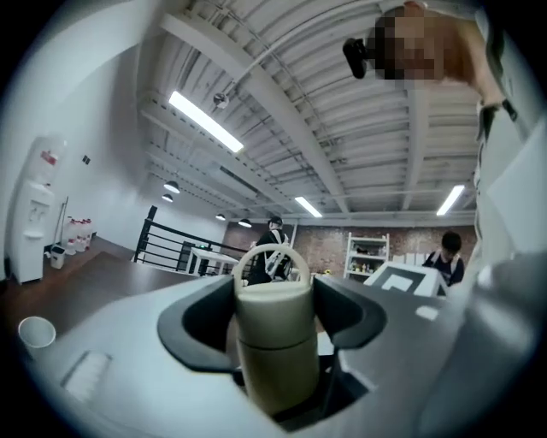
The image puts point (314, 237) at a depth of 413 centimetres.
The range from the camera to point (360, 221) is 336 centimetres.
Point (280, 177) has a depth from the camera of 309 centimetres.
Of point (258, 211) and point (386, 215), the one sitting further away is point (258, 211).
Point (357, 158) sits 190 centimetres from the camera.
